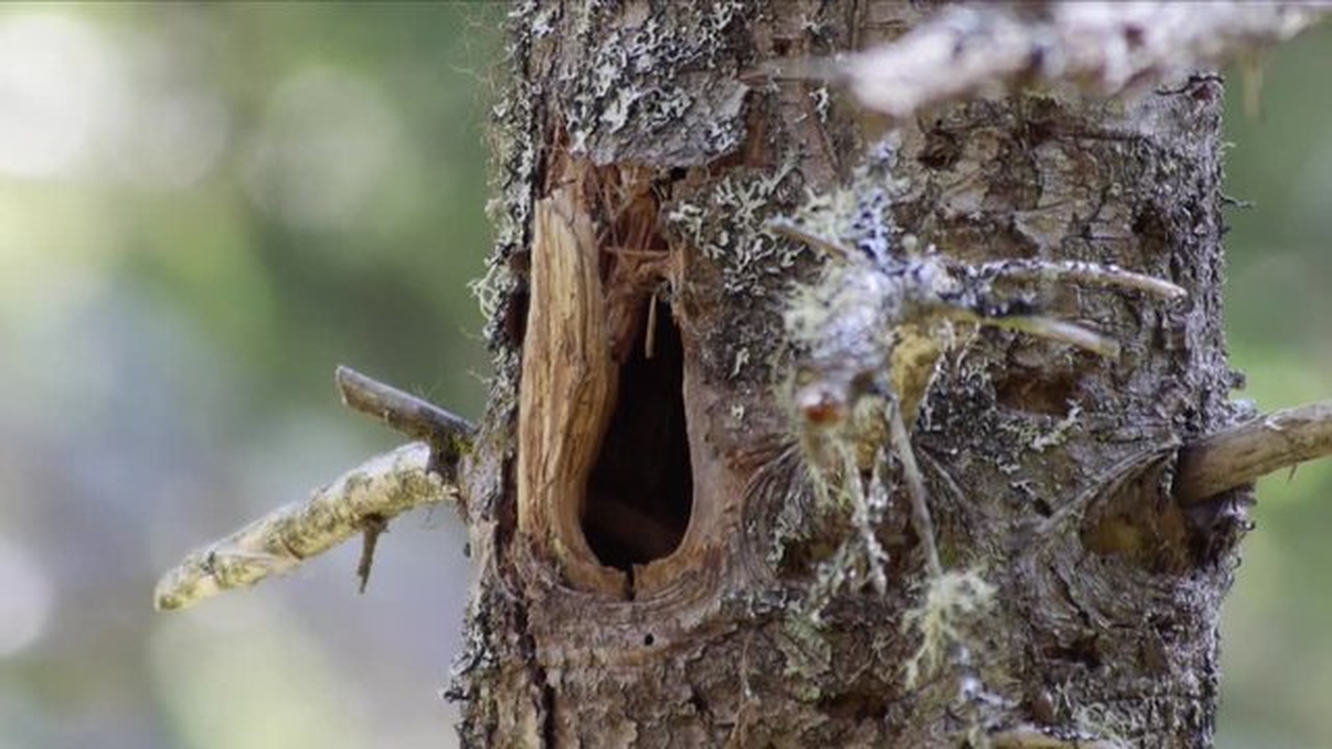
**Depth reading at the exposed pale wood seen at x=565, y=390?**
0.887 meters

**Depth reading at the point at x=1002, y=113?**
0.852 meters

**Depth reading at the point at x=1191, y=163?**
0.883 meters

**Depth reading at the point at x=1074, y=469?**
0.853 meters

**Depth reading at the dark hole opening seen at x=644, y=458?**
0.920 meters

**Depth reading at the point at x=552, y=498?**
0.889 meters

**how far between the point at x=1002, y=113 and the exposed pale wood seen at x=565, y=390**
0.156 meters

